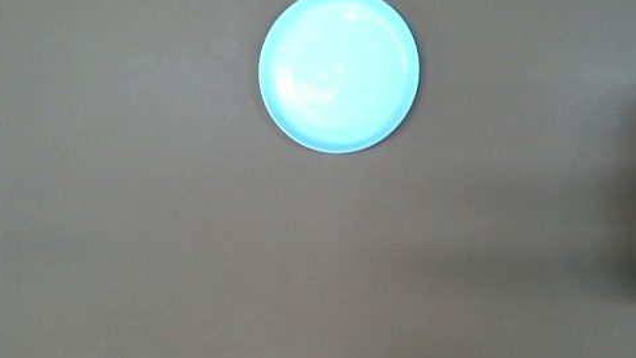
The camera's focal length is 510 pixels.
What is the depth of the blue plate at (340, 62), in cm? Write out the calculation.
Real size ≈ 18.6 cm
Edge pixels: (258, 70), (418, 70)
Size in the image = 418 - 258 = 160 px
Depth = focal length × real size / size in the image = 510 × 18.6 / 160 = 59.3 cm
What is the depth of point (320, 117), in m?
0.610
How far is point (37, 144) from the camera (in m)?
0.665
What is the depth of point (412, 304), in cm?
63.5
